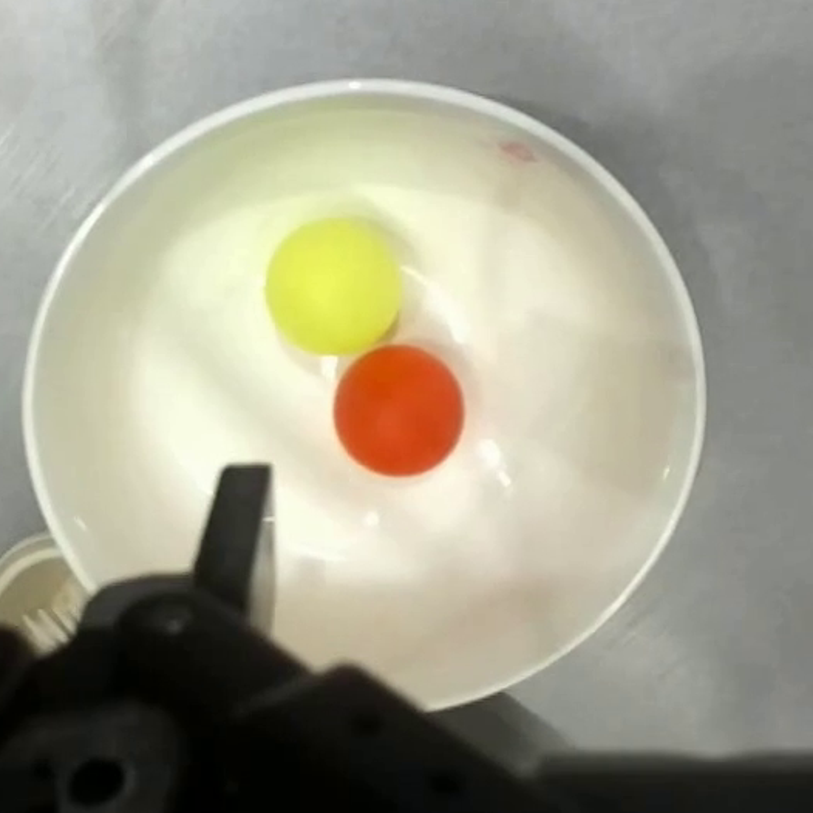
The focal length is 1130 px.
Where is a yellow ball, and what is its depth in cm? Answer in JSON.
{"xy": [334, 288], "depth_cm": 31.6}
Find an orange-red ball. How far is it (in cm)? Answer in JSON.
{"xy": [399, 408], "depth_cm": 32.8}
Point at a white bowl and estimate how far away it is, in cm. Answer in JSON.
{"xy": [581, 384], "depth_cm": 33.3}
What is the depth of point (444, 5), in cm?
33.3
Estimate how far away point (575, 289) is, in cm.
32.5
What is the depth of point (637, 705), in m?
0.408
